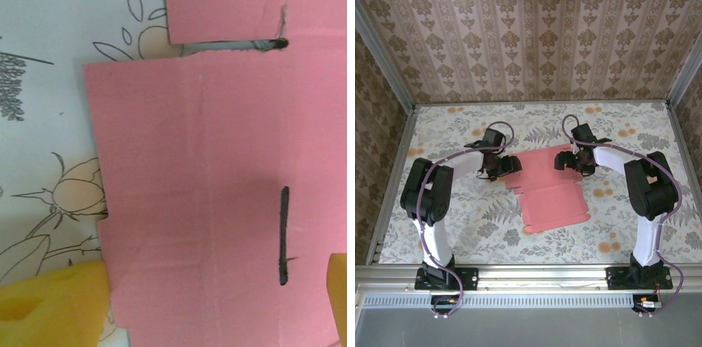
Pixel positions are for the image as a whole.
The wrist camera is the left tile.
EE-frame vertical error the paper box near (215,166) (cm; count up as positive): 2.7
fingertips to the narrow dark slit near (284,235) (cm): 3.5
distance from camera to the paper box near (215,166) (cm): 9.7
